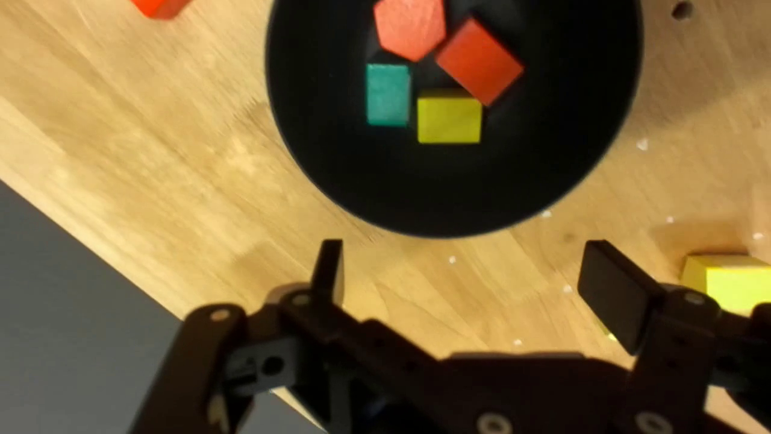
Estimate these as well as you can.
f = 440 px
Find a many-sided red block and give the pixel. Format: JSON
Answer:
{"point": [411, 26]}
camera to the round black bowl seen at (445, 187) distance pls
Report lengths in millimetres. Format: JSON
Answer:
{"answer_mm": 277}
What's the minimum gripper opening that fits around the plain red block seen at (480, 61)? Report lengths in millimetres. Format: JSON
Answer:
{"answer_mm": 38}
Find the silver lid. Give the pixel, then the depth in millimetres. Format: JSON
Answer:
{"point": null, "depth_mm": null}
